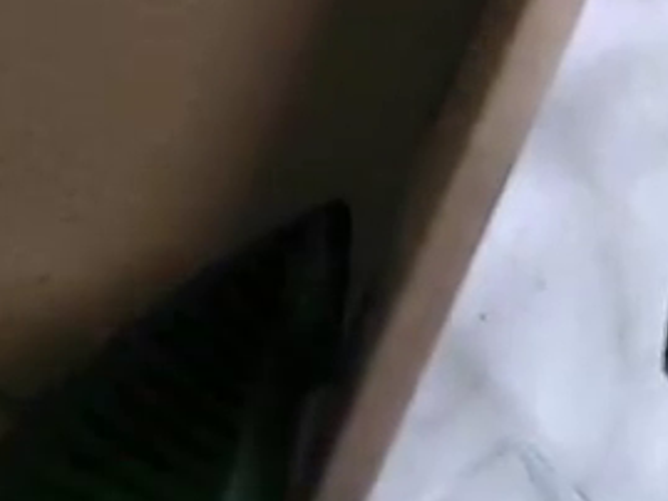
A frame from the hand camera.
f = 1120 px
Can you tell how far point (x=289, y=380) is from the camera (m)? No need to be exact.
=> approximately 0.11 metres
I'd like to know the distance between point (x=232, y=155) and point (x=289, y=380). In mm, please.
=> approximately 48 millimetres
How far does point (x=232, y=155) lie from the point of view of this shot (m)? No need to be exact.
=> approximately 0.15 metres
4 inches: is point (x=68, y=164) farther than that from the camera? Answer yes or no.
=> yes
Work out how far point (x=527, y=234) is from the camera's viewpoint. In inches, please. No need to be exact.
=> approximately 6 inches
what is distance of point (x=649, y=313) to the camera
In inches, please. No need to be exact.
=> approximately 6 inches
